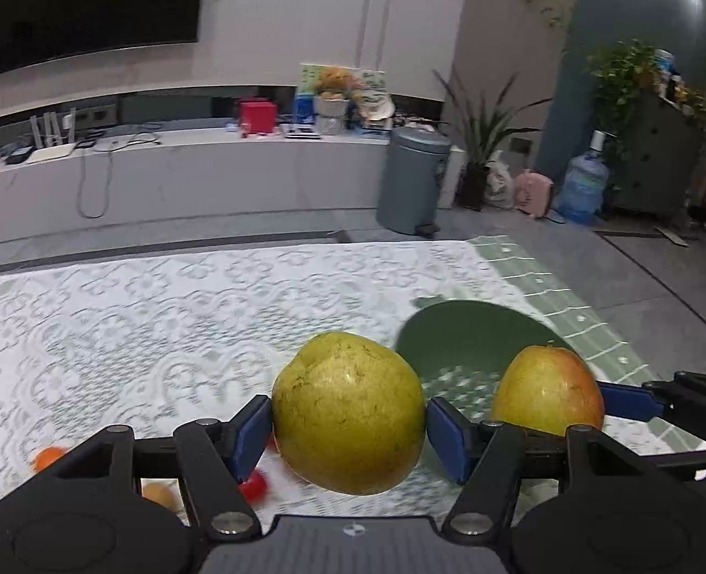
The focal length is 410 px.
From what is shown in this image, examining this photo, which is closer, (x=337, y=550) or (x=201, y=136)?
(x=337, y=550)

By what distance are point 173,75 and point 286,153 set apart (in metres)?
0.61

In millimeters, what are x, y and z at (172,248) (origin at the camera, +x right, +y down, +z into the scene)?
(-635, -142, 1336)

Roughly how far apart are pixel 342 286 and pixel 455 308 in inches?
7.34

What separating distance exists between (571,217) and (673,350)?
3.797 ft

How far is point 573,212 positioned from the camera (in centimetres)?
217.9

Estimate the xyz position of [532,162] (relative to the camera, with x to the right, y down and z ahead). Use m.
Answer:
(1.113, -0.786, 2.288)

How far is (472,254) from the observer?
2.175 feet

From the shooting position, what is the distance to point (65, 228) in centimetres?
132.1

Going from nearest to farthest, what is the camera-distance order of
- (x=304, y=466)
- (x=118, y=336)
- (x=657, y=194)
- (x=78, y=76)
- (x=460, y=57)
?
(x=304, y=466), (x=118, y=336), (x=78, y=76), (x=460, y=57), (x=657, y=194)

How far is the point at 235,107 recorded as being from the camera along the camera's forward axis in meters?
1.63

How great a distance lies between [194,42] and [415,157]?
1.02 metres

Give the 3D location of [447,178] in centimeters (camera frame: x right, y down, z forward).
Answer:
(43.6, -50.6, 181.5)

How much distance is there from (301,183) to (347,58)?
0.63 metres

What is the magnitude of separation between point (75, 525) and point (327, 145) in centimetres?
163.4

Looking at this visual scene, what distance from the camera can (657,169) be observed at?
90.68 inches

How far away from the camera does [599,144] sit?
6.651ft

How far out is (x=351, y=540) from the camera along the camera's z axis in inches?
2.00

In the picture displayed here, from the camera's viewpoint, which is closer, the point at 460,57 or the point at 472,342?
the point at 472,342

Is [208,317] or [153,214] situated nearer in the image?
[208,317]

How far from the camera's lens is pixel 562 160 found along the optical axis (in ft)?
7.56

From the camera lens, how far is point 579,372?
17.7 cm

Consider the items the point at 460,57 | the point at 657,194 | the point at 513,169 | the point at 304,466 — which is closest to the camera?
the point at 304,466
